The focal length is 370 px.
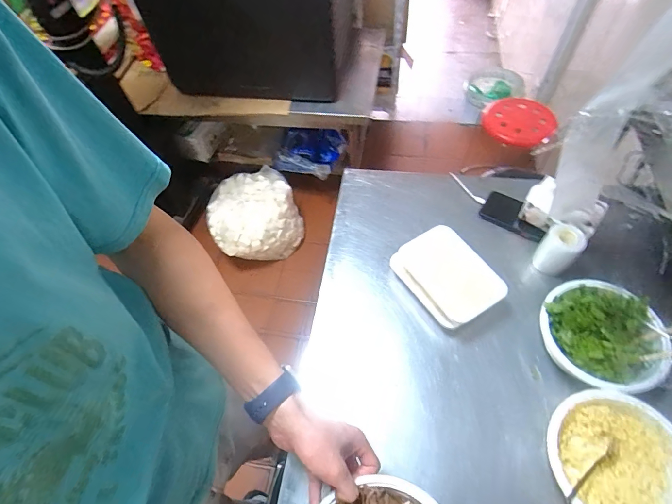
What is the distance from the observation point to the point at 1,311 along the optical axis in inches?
7.58

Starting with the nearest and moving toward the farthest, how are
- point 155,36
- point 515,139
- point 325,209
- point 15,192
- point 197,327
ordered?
point 15,192, point 197,327, point 155,36, point 515,139, point 325,209

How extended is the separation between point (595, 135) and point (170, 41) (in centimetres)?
140.0

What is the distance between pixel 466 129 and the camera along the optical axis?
210.7cm

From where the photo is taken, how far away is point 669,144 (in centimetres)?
50.5

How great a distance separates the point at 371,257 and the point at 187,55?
1.16m

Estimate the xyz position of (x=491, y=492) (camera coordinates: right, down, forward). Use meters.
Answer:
(0.211, 0.326, 0.503)

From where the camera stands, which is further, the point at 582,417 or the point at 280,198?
the point at 280,198

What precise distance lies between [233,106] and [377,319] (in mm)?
1177

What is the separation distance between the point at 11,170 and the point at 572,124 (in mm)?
584

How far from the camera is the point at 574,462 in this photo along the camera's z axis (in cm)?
50.5

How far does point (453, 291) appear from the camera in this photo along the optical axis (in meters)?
0.61

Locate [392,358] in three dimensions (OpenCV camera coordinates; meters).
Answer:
(0.094, 0.178, 0.617)

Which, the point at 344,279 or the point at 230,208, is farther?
the point at 230,208

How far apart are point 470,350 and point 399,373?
0.401 ft

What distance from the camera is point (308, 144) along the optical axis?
5.526 ft

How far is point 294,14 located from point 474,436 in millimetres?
1307

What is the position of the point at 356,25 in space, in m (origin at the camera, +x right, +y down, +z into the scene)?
(0.093, -1.044, 1.707)

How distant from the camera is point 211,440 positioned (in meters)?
0.42

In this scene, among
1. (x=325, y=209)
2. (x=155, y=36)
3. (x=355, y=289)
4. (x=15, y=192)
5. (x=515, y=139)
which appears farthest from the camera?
(x=325, y=209)

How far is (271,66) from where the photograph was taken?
1.38 meters

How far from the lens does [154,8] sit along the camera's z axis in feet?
4.14

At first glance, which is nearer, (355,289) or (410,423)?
(410,423)
